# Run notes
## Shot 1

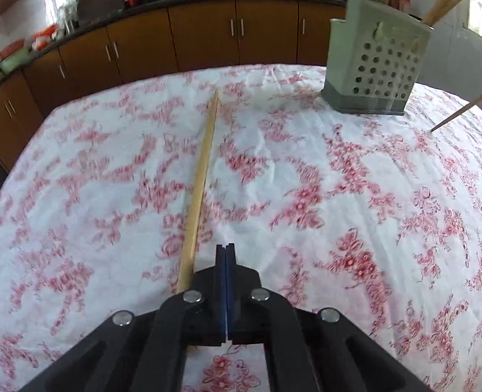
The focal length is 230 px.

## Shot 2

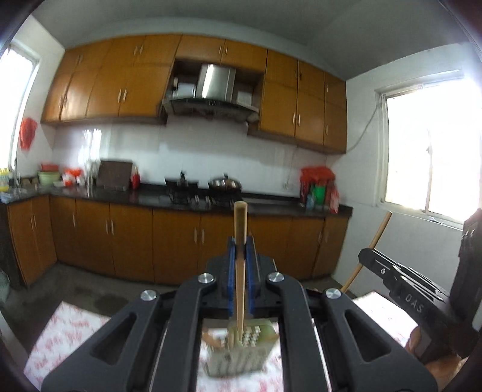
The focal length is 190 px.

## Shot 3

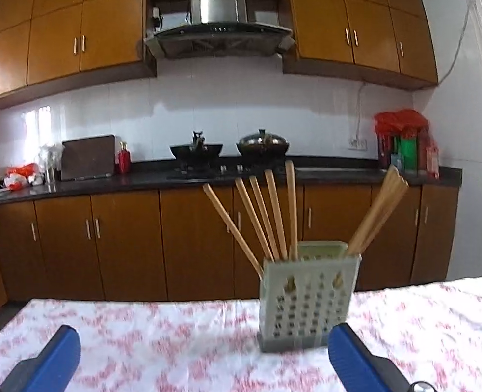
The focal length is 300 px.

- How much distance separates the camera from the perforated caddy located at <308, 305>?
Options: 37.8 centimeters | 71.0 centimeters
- 37.8 centimeters
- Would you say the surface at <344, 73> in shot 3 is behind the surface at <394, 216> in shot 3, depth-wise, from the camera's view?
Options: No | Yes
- Yes
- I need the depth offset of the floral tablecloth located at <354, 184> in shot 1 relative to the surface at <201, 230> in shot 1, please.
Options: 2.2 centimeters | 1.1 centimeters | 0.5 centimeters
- 2.2 centimeters
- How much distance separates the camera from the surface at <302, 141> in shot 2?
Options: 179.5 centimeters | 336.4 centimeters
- 179.5 centimeters
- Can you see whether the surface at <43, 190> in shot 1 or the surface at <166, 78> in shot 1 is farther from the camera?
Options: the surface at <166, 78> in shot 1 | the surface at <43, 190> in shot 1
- the surface at <166, 78> in shot 1
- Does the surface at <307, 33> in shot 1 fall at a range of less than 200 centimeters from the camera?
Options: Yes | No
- Yes
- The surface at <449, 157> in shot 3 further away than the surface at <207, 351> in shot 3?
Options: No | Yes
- Yes
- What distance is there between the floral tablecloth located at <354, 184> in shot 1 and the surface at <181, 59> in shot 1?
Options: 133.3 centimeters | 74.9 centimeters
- 133.3 centimeters
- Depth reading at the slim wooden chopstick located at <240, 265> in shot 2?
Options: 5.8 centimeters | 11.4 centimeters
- 11.4 centimeters
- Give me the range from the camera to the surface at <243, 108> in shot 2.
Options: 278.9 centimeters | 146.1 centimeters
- 146.1 centimeters
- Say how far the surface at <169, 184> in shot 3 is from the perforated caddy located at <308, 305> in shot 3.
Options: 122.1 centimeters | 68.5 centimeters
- 122.1 centimeters
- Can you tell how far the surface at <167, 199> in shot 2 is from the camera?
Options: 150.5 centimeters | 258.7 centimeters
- 150.5 centimeters
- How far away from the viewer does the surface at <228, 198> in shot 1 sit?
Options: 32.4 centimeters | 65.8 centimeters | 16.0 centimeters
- 16.0 centimeters
